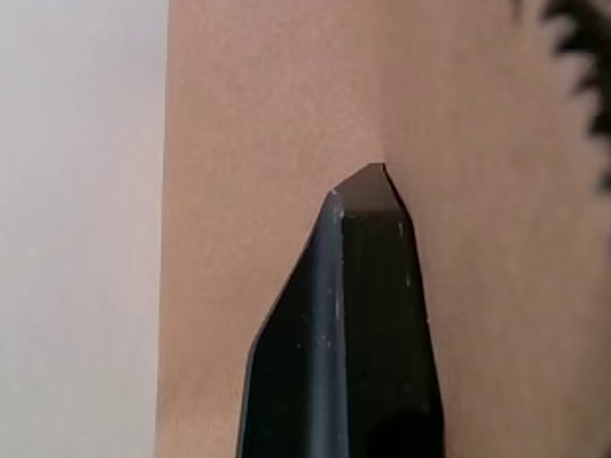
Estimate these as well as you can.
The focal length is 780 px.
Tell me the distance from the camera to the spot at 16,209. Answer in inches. 7.7 inches
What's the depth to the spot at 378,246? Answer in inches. 2.9 inches
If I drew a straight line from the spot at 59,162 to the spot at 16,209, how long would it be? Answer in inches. 0.6 inches
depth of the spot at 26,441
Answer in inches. 6.3 inches
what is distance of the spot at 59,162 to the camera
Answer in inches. 8.0 inches
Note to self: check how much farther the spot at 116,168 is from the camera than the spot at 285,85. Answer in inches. 2.3 inches
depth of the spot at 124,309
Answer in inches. 6.7 inches
